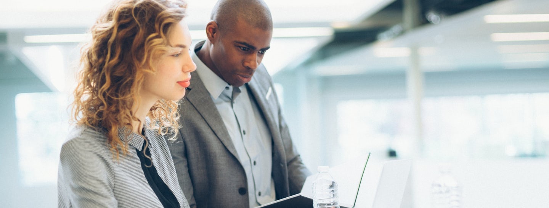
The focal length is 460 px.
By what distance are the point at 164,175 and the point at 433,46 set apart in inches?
168

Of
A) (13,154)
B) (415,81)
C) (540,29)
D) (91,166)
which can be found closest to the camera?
(91,166)

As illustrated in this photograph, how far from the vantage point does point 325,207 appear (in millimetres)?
1314

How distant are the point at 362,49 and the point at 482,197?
8.97ft

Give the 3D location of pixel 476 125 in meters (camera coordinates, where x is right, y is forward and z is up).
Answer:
(2.15, 4.89, -0.23)

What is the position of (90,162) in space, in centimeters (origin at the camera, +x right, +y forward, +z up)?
(-44, 110, -14)

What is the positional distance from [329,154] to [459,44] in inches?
131

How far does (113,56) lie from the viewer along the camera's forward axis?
1.20 metres

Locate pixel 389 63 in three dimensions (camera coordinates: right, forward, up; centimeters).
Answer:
(166, 667, 58)

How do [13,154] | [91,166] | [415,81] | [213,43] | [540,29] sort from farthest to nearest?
[415,81]
[13,154]
[540,29]
[213,43]
[91,166]

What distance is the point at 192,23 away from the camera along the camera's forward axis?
14.6 ft

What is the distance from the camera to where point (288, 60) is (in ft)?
18.4

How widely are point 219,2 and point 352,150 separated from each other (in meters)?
6.17

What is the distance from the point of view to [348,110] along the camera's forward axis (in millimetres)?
7824

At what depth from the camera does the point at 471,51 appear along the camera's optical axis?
459cm

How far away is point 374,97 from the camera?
775cm

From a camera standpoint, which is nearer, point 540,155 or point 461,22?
point 540,155

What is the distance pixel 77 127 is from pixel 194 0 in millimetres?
3149

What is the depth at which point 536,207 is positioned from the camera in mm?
2479

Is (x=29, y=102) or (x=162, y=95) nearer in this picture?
(x=162, y=95)

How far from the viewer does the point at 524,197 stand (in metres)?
2.87

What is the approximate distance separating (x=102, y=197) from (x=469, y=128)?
478cm
